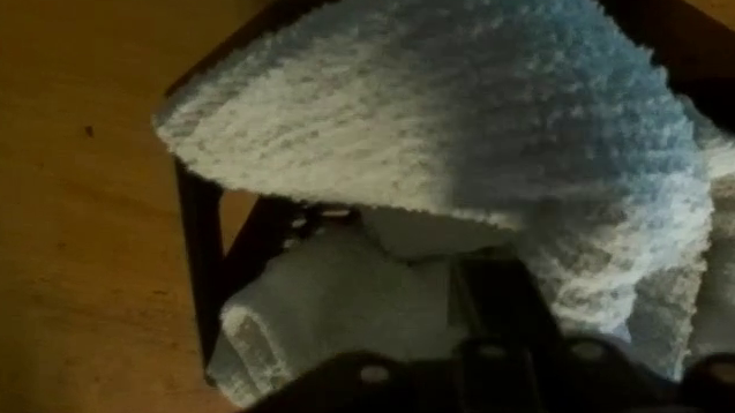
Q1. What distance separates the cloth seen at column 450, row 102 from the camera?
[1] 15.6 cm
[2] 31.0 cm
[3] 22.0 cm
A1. 1

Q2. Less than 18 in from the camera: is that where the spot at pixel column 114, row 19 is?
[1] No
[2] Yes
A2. 2

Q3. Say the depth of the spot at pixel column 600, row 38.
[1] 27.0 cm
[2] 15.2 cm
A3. 2

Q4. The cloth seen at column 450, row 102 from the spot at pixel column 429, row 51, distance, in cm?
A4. 1.0 cm

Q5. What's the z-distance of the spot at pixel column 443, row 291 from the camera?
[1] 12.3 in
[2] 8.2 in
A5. 2

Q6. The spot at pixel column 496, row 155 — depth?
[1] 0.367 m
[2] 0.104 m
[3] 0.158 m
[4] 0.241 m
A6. 3

